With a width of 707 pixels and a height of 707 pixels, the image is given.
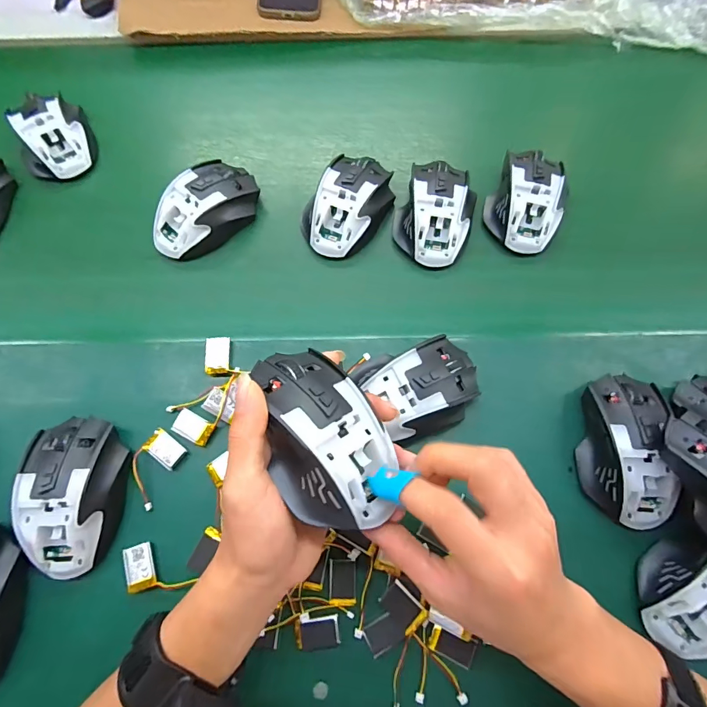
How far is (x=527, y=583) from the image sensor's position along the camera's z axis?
7.71 inches

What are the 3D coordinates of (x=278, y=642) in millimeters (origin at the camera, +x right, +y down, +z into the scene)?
(-55, 210, 300)

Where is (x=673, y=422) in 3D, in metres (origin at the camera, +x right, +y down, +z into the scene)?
(0.233, 0.050, 0.301)

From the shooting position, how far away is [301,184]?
0.440 m

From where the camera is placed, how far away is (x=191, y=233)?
39.6 centimetres

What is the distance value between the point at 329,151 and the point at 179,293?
0.226 metres

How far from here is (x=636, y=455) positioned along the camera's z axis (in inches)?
12.17

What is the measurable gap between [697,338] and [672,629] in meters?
0.245

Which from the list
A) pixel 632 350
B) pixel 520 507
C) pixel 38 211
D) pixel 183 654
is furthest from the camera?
pixel 38 211

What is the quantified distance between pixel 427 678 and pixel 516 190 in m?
0.415

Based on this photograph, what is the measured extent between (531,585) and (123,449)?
30.7 cm

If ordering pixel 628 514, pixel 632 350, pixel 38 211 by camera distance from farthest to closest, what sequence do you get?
pixel 38 211, pixel 632 350, pixel 628 514

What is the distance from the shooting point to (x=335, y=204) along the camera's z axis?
39.6 cm

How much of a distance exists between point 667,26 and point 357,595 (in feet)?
2.355

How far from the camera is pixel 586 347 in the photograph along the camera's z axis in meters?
0.386

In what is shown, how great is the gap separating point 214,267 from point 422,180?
0.727ft

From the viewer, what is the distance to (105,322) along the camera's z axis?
0.392 m

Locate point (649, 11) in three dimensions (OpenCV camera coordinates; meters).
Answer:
(0.355, -0.410, 0.495)

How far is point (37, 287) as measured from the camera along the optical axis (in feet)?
1.336

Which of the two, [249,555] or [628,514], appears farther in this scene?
[628,514]

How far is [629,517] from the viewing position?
321 mm

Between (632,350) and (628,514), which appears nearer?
(628,514)
